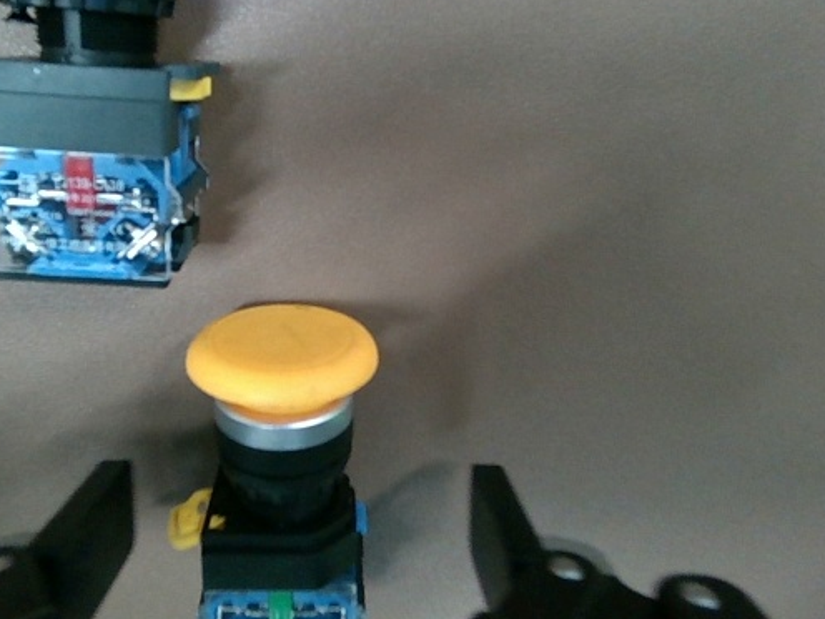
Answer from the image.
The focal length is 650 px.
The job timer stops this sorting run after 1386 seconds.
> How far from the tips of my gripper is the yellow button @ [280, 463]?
1.7 in
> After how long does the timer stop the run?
The timer stops the run after 1386 seconds.
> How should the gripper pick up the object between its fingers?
Gently, by its sides
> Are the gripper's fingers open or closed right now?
The gripper's fingers are open.
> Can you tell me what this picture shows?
A black gripper is reaching around a push button with a yellow mushroom-shaped cap, with another blue and black switch part lying nearby on a plain greyish-brown surface.
